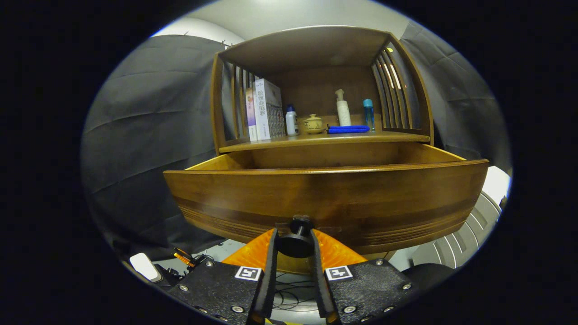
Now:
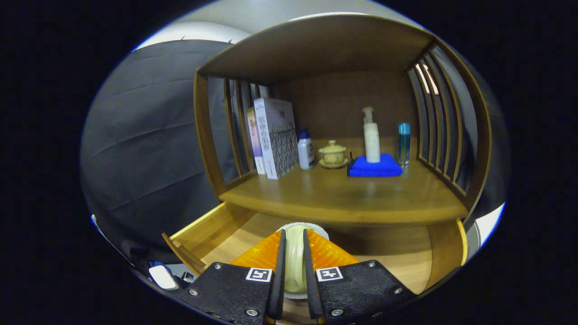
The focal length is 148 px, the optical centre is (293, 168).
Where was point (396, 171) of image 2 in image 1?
[364, 128]
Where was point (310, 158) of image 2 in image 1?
[296, 126]
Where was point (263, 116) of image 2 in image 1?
[262, 90]
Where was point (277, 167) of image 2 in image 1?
[270, 130]
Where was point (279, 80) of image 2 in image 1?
[271, 72]
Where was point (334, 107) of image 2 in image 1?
[312, 92]
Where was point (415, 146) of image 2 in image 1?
[379, 120]
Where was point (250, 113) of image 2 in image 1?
[249, 91]
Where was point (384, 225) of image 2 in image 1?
[363, 141]
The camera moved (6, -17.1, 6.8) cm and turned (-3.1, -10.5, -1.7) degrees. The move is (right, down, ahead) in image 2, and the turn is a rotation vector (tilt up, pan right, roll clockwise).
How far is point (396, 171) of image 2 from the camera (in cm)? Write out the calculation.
In image 1: (364, 128)
Lens distortion: too large to triangulate
Estimated depth ≈ 30.8 cm
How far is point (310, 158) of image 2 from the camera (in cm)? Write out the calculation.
In image 1: (296, 126)
Lens distortion: too large to triangulate
Estimated depth ≈ 44.2 cm
